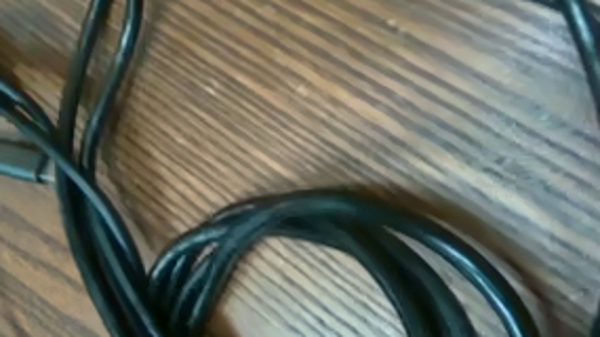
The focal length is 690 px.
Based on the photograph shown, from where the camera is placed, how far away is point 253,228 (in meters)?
0.158

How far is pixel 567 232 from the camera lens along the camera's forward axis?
0.458ft

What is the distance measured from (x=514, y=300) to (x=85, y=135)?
116 mm

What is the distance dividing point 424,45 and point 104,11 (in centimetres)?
8.9

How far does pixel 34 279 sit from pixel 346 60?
121 mm

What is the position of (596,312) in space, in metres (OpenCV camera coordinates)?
(0.055, 0.027, 0.138)

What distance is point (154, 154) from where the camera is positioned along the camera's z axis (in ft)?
0.598

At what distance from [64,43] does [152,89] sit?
3.6 cm

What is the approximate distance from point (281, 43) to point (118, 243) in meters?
0.067

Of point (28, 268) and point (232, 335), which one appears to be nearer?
point (232, 335)

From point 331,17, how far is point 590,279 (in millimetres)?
76

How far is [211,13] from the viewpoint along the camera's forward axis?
0.564 ft

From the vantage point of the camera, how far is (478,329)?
14.8cm

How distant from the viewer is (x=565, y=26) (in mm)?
137

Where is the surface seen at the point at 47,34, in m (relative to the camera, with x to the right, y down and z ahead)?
(-0.076, -0.040, 0.198)

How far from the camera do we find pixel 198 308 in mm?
170

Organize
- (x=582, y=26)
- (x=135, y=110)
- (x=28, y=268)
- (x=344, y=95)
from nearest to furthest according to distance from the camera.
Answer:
(x=582, y=26), (x=344, y=95), (x=135, y=110), (x=28, y=268)

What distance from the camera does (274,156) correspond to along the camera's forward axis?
16.6cm

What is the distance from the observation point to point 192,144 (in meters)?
0.176

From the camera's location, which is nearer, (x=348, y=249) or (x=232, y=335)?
(x=348, y=249)

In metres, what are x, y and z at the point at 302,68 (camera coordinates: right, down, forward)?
(0.000, -0.024, 0.162)

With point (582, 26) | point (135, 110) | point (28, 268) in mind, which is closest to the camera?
point (582, 26)

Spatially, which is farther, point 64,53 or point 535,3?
point 64,53
